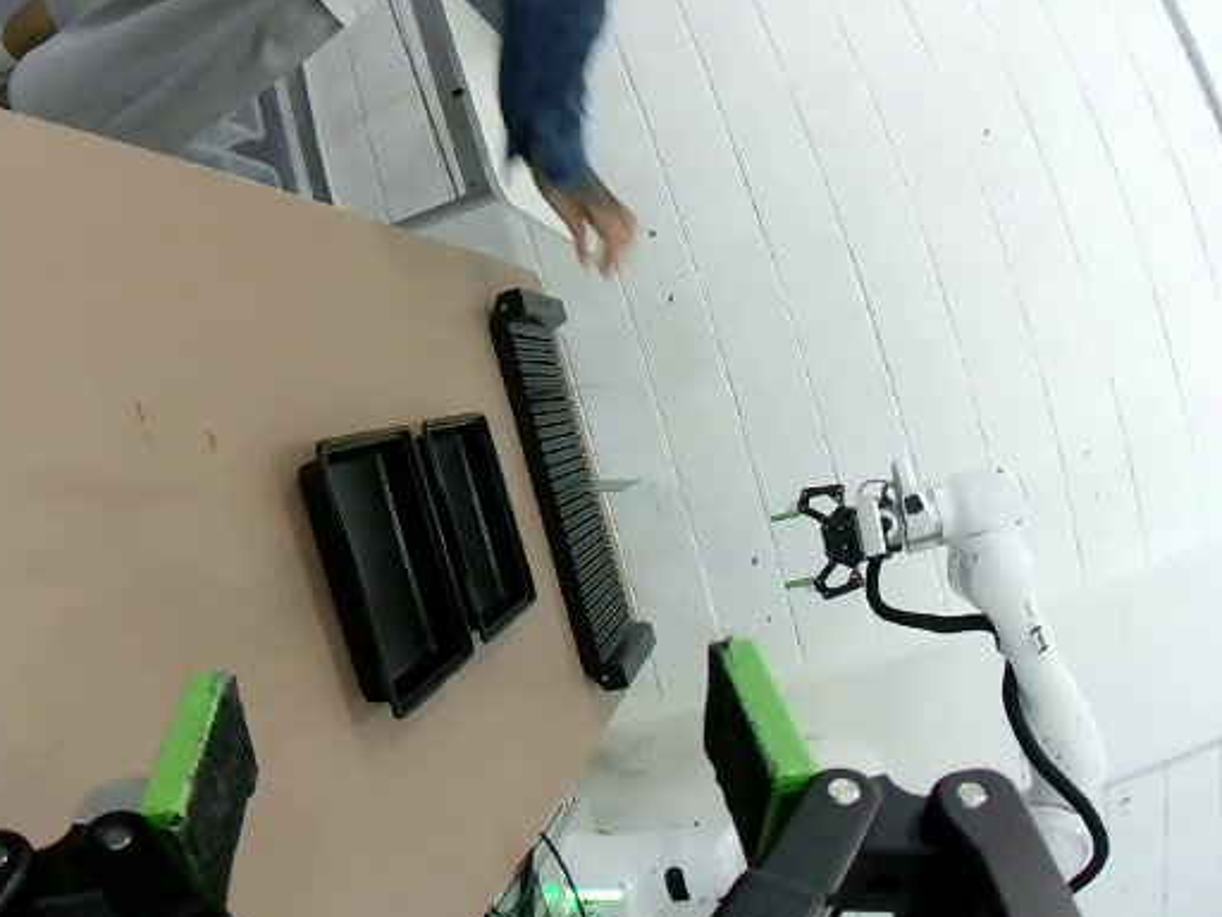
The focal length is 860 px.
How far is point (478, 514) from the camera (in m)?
0.80
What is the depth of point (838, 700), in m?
1.96
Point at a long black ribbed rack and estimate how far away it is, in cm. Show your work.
Location: (616, 641)
Edges: (518, 289), (627, 685)
Span in the image = √((627 − 518)² + (685 − 289)²) = 411 px
True span ≈ 48.1 cm
Depth = focal length × true span / span in the image = 860 × 48.1 / 411 = 100.6 cm
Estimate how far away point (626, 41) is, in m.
2.08
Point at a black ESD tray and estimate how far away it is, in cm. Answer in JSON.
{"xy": [363, 485], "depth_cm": 63.6}
